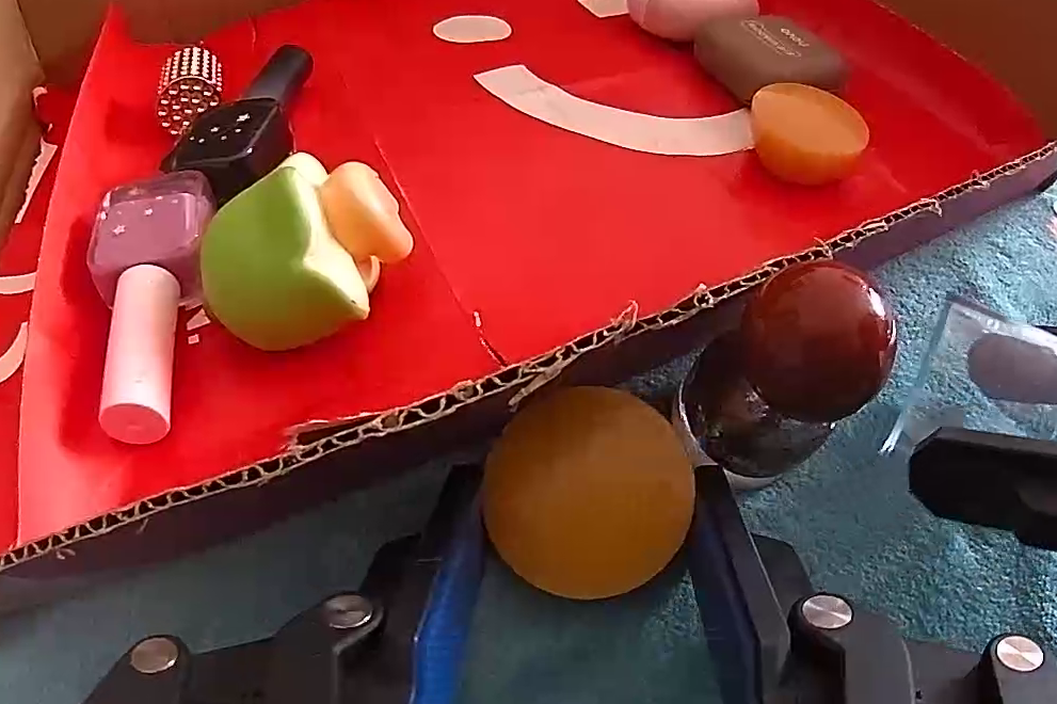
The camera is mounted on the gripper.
the yellow disc at 590,477, width
(Unit: centimetres)
Roughly 3.6 centimeters

Estimate how far from the lens the studded gold cylinder is. (Unit: centimetres)
Roughly 18.9 centimeters

Let me know the depth of the yellow disc at 590,477. (Unit: centimetres)
Roughly 10.5 centimeters

